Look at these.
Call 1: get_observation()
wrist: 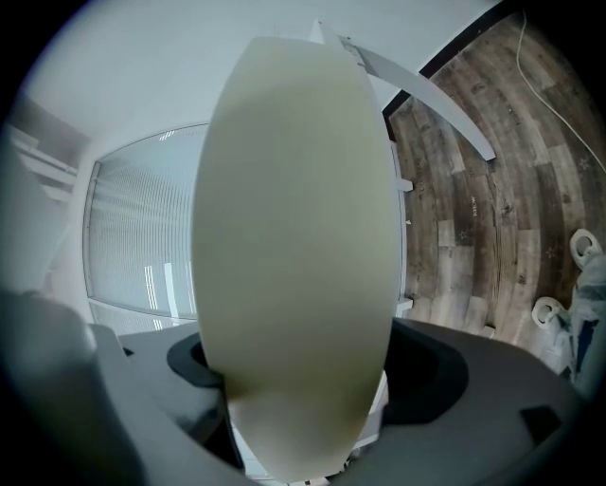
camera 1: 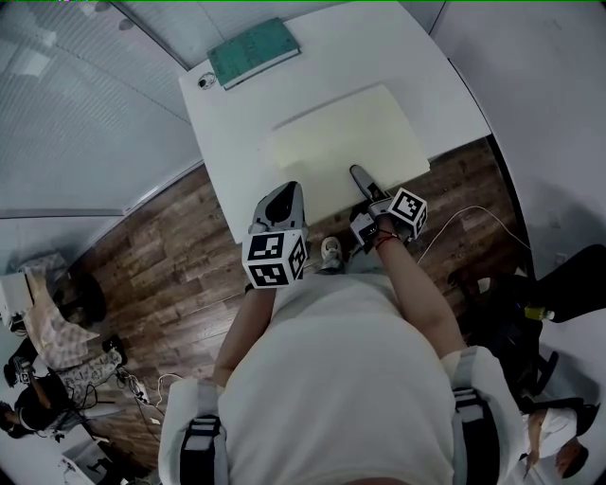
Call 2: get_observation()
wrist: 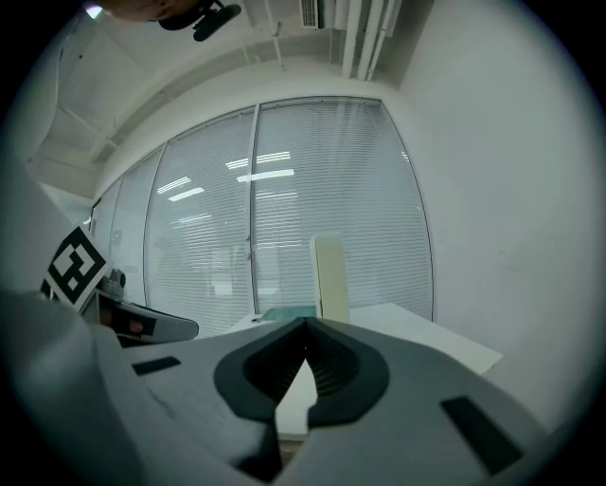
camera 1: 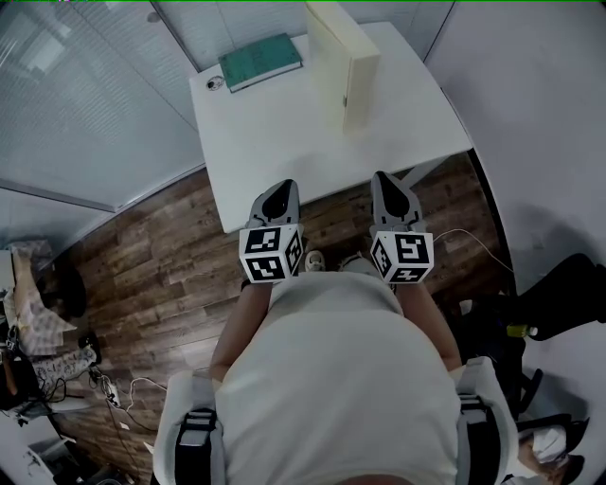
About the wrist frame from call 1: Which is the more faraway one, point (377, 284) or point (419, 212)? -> point (419, 212)
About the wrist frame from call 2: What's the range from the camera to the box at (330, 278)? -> roughly 272 millimetres
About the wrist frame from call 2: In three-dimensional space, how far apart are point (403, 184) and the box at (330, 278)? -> roughly 890 millimetres
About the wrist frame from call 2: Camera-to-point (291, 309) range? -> roughly 706 millimetres
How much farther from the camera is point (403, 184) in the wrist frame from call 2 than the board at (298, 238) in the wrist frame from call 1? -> 711 millimetres
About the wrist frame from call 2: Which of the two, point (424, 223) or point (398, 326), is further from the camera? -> point (424, 223)
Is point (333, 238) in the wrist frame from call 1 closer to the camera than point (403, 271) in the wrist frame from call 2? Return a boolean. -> true
